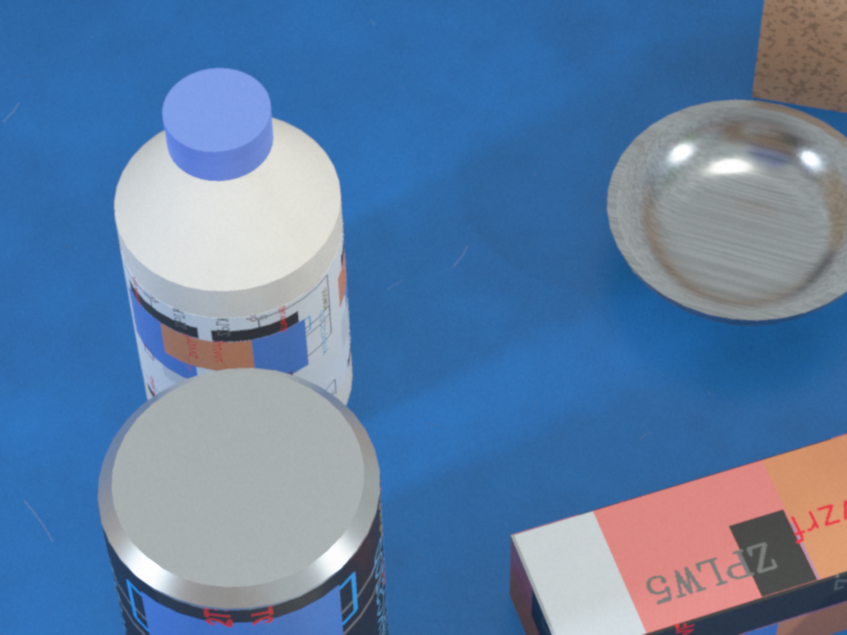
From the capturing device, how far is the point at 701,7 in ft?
3.107

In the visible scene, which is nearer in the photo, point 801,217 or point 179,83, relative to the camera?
point 179,83

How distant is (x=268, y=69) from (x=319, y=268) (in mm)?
171

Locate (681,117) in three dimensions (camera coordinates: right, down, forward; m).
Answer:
(0.084, -0.065, 0.890)

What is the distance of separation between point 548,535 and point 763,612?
0.214 ft

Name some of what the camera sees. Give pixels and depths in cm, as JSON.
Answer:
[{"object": "bowl", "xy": [735, 212], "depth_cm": 89.0}]

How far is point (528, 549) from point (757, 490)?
0.070 m

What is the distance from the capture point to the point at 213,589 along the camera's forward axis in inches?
27.20

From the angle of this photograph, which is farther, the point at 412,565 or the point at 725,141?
the point at 725,141

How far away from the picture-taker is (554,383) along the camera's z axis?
2.812ft

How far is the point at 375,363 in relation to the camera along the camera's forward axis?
0.863 meters

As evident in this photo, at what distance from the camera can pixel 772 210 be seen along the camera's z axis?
89.0 cm

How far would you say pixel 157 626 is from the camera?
28.09 inches

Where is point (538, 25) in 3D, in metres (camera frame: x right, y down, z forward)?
(0.040, -0.101, 0.943)

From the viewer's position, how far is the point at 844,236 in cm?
87.7

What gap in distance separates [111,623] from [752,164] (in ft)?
0.859

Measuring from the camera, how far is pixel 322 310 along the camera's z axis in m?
0.797

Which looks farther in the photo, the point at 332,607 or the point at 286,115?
the point at 286,115
